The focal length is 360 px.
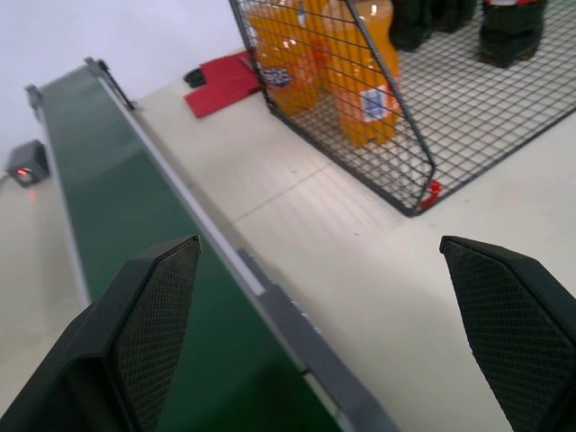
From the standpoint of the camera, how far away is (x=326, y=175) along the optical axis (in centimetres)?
34.3

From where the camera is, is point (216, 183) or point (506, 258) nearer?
point (506, 258)

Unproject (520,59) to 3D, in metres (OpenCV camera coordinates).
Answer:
(0.251, -0.171, 0.381)

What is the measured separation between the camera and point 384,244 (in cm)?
27.1

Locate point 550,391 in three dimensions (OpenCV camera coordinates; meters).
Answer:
(0.045, 0.030, 0.061)

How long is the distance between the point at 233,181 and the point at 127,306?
0.319 metres

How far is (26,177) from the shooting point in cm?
48.7

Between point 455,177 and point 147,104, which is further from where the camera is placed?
point 147,104

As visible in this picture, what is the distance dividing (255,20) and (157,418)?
37.1 cm

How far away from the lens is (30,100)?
517 mm

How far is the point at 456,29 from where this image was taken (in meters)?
0.453

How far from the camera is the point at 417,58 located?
434 millimetres

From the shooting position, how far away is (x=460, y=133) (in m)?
0.327

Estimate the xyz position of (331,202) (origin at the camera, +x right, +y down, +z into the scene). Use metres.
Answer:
(0.039, -0.014, 0.317)

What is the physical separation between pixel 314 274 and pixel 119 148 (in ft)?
0.734

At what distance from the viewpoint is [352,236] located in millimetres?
286

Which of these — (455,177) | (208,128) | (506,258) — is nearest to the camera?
(506,258)

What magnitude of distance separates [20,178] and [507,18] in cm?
61.8

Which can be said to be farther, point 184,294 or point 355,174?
point 355,174

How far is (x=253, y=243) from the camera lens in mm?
310

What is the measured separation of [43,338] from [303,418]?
0.279 m

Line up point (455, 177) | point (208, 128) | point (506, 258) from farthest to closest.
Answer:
1. point (208, 128)
2. point (455, 177)
3. point (506, 258)

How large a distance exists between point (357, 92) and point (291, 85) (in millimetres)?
117
